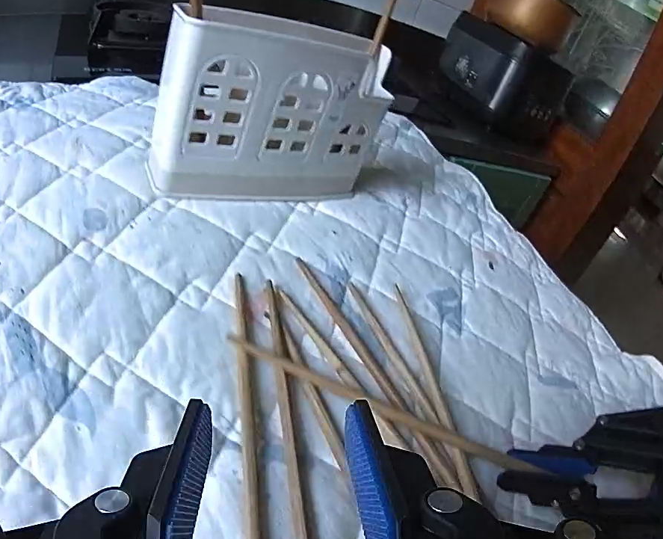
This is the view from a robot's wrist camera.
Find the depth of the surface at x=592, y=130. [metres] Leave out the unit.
1.062
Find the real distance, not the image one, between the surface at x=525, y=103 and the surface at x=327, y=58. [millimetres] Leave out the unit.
806
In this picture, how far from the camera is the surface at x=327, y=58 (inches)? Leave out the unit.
12.5
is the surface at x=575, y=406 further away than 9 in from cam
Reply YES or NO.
YES.
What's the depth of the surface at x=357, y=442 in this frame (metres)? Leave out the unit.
0.107
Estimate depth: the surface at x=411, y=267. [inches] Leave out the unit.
15.3
